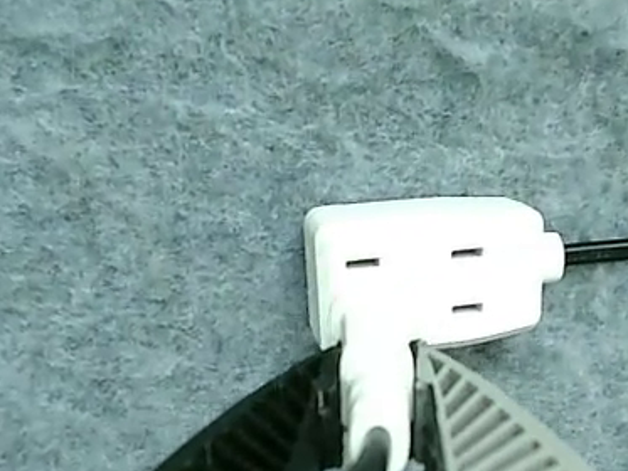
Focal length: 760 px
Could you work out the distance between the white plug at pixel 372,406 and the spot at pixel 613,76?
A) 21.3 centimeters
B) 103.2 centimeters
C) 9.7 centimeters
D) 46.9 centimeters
C) 9.7 centimeters
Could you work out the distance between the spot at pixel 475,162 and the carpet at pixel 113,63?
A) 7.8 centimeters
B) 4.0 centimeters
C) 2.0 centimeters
A) 7.8 centimeters
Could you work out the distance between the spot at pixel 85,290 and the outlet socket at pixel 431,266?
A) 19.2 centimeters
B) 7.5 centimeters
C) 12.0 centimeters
B) 7.5 centimeters
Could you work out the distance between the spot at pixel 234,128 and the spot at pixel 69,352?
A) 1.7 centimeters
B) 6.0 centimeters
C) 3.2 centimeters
B) 6.0 centimeters
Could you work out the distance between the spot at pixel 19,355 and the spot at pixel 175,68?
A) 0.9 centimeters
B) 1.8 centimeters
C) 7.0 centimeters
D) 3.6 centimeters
C) 7.0 centimeters
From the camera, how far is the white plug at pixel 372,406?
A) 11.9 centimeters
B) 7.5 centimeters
A) 11.9 centimeters
